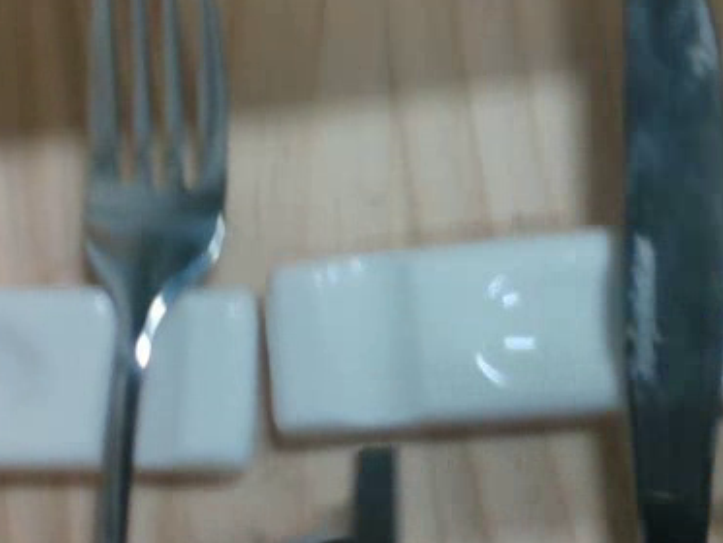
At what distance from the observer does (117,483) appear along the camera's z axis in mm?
224

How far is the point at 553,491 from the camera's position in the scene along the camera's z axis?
0.733ft

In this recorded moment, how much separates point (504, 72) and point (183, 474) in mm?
102

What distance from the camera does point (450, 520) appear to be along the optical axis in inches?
8.82

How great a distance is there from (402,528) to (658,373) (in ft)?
0.186

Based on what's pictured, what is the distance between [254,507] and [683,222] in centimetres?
9.8

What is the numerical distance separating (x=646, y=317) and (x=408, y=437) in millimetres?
51

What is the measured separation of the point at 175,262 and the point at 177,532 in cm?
5.2

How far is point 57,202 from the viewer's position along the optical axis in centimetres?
23.9

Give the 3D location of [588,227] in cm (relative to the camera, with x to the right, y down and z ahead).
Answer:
(4.5, -0.9, 23.0)

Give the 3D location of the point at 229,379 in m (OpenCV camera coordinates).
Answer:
(-0.025, 0.020, 0.222)

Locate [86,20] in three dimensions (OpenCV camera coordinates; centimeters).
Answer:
(-5.6, -5.2, 24.4)

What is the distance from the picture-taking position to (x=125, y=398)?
222 mm

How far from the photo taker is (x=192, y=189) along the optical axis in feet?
0.749

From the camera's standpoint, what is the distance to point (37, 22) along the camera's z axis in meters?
0.245

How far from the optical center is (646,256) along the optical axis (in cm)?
21.8

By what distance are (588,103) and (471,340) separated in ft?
0.179

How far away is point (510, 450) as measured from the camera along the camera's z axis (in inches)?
8.85
